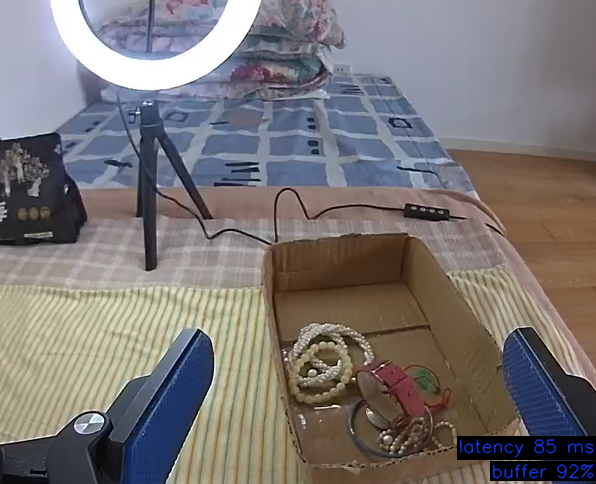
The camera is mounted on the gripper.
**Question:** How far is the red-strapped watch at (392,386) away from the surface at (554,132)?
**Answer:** 74.5 inches

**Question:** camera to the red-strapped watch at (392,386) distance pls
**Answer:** 11.9 inches

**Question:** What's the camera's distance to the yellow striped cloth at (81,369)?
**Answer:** 15.0 inches

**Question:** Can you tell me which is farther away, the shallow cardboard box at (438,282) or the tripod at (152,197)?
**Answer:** The tripod

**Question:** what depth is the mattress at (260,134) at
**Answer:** 38.5 inches

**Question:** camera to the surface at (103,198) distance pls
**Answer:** 26.5 inches

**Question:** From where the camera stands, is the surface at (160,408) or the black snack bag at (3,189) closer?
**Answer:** The surface at (160,408)

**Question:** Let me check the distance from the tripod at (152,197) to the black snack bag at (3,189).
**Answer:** 9.5 inches

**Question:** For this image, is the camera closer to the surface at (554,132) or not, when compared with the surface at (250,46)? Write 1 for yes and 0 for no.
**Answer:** 0

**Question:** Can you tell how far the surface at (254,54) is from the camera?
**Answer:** 45.3 inches

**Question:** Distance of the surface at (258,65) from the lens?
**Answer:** 46.2 inches

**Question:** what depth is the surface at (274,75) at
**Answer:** 46.8 inches

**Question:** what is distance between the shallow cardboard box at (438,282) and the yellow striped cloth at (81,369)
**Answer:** 14.4 inches

